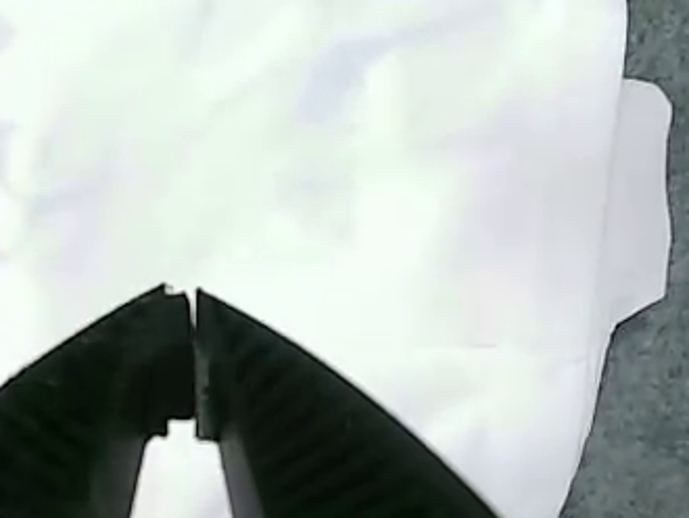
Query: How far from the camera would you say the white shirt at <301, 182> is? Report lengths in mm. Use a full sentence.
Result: The white shirt at <301, 182> has a depth from the camera of 221 mm.
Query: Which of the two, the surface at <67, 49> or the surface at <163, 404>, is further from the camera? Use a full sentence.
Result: Looking at the surface at <67, 49> and the surface at <163, 404>, the one further back is the surface at <67, 49>.
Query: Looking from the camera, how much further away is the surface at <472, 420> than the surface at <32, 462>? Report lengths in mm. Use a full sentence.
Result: The depth of the surface at <472, 420> minus the depth of the surface at <32, 462> comes out to 142 mm.
